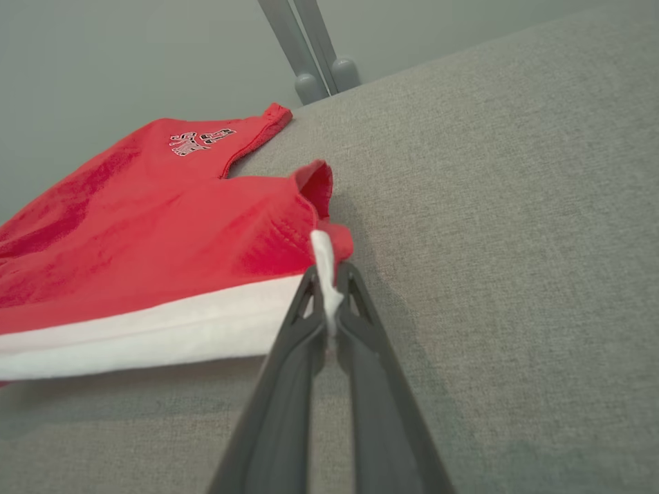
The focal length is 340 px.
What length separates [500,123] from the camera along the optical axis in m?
0.22

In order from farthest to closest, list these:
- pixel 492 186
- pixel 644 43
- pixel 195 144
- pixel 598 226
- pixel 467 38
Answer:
pixel 467 38 > pixel 195 144 > pixel 644 43 > pixel 492 186 > pixel 598 226

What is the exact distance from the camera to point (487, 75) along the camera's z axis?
0.809ft

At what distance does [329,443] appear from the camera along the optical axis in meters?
0.15

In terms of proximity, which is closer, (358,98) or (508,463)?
(508,463)

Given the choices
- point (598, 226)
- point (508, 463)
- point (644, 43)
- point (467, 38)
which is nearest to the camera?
point (508, 463)

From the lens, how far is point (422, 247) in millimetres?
188

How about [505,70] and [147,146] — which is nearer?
[505,70]

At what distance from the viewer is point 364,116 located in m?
0.27

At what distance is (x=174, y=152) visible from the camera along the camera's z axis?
32.4cm

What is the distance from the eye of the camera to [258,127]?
0.993 ft

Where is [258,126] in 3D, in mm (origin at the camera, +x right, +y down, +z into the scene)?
(-63, -108, 304)

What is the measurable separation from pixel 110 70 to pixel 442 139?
1.896 feet

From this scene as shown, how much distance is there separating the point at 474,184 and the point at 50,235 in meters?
0.34

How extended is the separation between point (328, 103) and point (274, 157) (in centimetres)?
6.9

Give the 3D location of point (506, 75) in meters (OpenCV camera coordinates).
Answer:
(0.125, -0.121, 0.241)

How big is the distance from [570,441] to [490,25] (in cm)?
57.3

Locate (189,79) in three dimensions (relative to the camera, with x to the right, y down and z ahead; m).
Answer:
(-0.234, -0.281, 0.561)

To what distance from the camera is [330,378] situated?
6.62 inches

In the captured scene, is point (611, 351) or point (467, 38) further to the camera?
point (467, 38)

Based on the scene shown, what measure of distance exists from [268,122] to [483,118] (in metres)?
0.17

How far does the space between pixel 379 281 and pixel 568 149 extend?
0.422 feet

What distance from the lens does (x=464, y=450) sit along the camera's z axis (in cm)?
13.9
